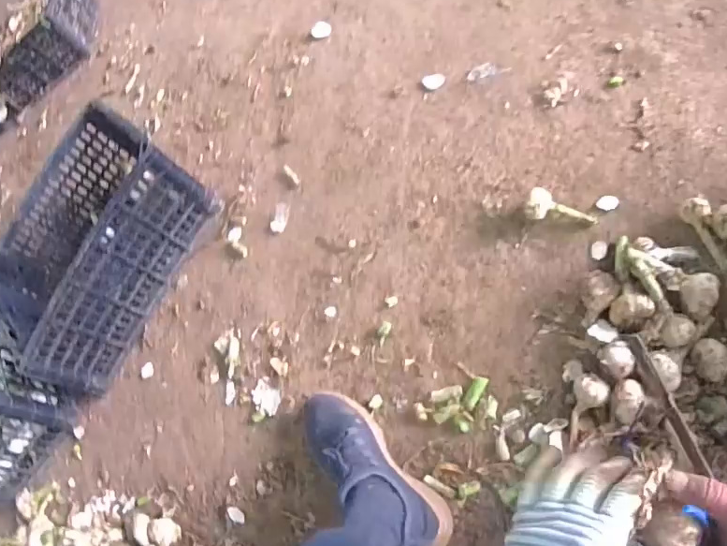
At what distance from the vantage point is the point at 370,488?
0.64m

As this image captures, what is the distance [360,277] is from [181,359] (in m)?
0.36

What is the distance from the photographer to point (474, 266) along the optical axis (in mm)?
830

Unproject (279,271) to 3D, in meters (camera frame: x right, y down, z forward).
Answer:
(-0.143, -0.005, 0.967)

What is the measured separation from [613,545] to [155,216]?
0.89m

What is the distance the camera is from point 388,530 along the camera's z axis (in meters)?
0.60

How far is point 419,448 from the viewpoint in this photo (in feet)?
2.48

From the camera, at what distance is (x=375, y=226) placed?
921 millimetres

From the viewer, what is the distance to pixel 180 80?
50.92 inches

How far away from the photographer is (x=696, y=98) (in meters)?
0.80

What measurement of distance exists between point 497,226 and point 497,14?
1.523 ft

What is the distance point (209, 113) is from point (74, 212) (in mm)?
352

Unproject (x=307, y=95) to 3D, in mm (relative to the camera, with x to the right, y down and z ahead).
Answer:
(-122, -349, 1099)

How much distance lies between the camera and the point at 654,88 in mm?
830

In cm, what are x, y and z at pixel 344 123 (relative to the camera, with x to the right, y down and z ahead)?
(-4.3, -27.2, 103.5)

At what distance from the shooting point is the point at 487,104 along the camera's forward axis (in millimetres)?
931
